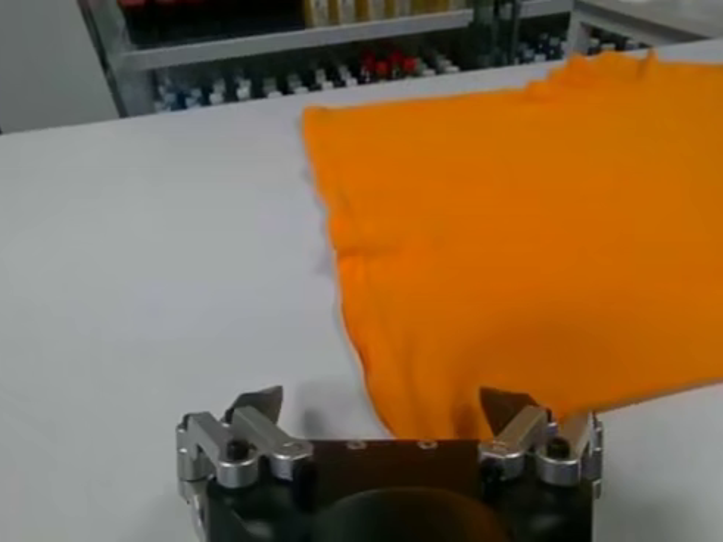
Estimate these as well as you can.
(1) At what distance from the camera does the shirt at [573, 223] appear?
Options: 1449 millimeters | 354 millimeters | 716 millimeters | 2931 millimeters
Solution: 354 millimeters
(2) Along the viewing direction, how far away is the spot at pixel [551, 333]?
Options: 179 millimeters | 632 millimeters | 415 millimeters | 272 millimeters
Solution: 272 millimeters
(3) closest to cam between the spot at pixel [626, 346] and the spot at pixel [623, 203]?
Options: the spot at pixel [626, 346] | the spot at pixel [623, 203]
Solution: the spot at pixel [626, 346]
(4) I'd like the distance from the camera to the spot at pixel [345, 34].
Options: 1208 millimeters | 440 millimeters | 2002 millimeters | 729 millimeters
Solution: 1208 millimeters
